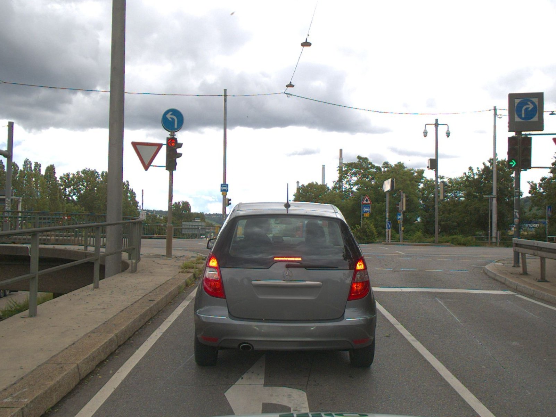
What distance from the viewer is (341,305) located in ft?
16.6

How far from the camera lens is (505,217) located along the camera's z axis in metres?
48.6

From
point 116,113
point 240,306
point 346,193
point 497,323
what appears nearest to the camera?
point 240,306

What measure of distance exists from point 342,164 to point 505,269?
62938 mm

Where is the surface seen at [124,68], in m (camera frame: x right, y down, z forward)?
(-3.17, -2.77, 11.71)

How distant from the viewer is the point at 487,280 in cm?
1298

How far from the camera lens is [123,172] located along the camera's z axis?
38.3ft

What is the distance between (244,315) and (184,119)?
36.5 feet

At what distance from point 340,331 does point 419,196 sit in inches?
1989

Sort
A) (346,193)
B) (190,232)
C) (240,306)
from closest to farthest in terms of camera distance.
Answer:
(240,306) → (190,232) → (346,193)

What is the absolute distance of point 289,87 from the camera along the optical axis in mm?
32845

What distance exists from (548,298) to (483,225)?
43.2 metres

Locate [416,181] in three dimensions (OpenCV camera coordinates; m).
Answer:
(14.36, -2.64, 57.85)

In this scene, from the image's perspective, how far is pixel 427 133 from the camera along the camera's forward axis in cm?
2935

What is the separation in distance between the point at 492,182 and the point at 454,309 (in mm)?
44258

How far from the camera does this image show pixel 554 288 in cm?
1050

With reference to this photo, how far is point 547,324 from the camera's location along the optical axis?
25.4 ft

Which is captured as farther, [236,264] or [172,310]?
[172,310]

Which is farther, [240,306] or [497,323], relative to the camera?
[497,323]

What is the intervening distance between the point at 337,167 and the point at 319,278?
72534 millimetres

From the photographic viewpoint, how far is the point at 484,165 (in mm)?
50904

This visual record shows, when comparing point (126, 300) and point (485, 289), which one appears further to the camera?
point (485, 289)

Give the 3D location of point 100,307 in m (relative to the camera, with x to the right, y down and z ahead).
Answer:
(-2.29, 1.23, 7.35)
